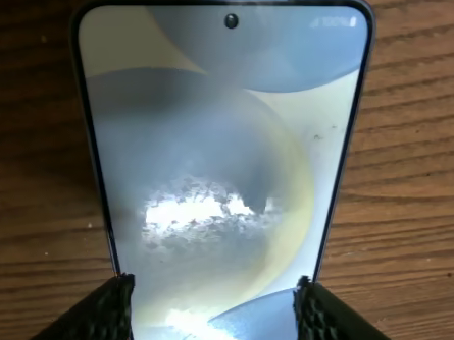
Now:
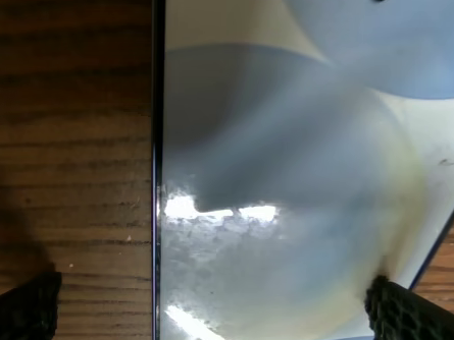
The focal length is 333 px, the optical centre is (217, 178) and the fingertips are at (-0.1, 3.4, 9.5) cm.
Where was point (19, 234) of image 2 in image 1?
[0, 232]
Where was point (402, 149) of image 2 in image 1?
[281, 130]
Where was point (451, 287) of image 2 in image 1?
[366, 239]
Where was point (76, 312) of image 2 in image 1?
[56, 293]
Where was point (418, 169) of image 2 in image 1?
[298, 145]
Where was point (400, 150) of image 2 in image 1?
[280, 131]
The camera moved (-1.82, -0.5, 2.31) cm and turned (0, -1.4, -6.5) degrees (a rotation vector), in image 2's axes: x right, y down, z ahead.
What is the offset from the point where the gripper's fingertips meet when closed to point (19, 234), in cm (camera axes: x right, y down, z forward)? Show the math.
Same point in image 1: (0, 232)
Lens distortion: small
Without the rotation = (0, 232) rotated by (0, 1.4, 6.5) degrees = (7, 207)
Disparity in y = 207 - 234 = -27 px
Pixels from centre = 207 - 178 = 29 px
Depth = (focal length × move down - pixels from centre × move ahead) / disparity = (333 × (-0.5) - 29 × 2.31) / (-27) = (-166.5 - 66.99) / (-27) = -233.49 / (-27) = 8.6 cm
Right of the camera = (x - centre x) × depth / focal length = (19 - 217) × 8.6 / 333 = -5.1 cm
Down from the camera = (y - centre y) × depth / focal length = (234 - 178) × 8.6 / 333 = 1.4 cm
Offset = (right, down, depth) - fingertips = (-5.1, 1.4, 8.6) - (-0.1, 3.4, 9.5) = (-5.0, -2.0, -0.9) cm
Between the fingers? no
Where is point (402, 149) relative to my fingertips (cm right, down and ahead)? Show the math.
Same point in image 1: (281, 130)
Lens distortion: small
Without the rotation = (281, 130) rotated by (0, 1.4, 6.5) degrees = (295, 138)
Disparity in x = 295 - 402 = -107 px
Pixels from centre = 295 - 217 = 78 px
Depth = (focal length × move right - pixels from centre × move ahead) / disparity = (333 × (-1.82) - 78 × 2.31) / (-107) = (-606.06 - 180.18) / (-107) = -786.24 / (-107) = 7.3 cm
Right of the camera = (x - centre x) × depth / focal length = (402 - 217) × 7.3 / 333 = 4.1 cm
Down from the camera = (y - centre y) × depth / focal length = (149 - 178) × 7.3 / 333 = -0.6 cm
Offset = (right, down, depth) - fingertips = (4.1, -0.6, 7.3) - (-0.1, 3.4, 9.5) = (4.2, -4.0, -2.2) cm
Between the fingers? no
